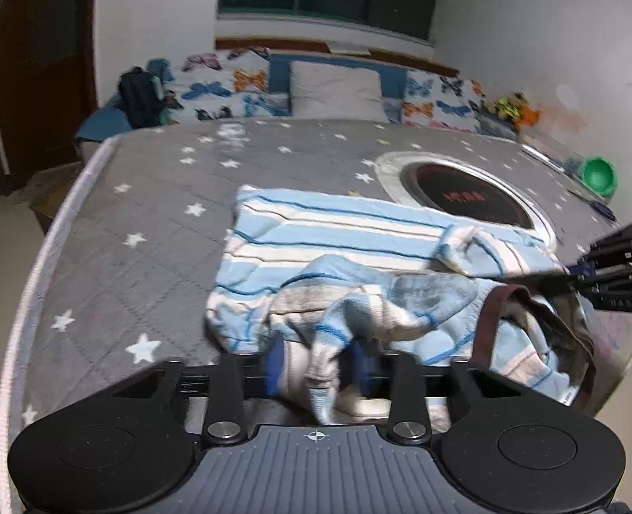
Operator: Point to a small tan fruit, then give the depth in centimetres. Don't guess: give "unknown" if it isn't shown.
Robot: unknown
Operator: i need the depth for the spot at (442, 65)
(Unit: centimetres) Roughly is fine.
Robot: 231
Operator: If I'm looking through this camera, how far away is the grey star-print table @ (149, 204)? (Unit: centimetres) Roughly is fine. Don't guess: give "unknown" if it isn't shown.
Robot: 34
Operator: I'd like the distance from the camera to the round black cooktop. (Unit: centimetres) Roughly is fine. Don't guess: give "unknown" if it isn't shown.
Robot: 46
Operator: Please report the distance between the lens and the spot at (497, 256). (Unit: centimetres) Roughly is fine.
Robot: 25
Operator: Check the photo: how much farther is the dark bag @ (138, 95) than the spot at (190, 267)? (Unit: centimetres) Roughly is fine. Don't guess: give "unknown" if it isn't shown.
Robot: 78
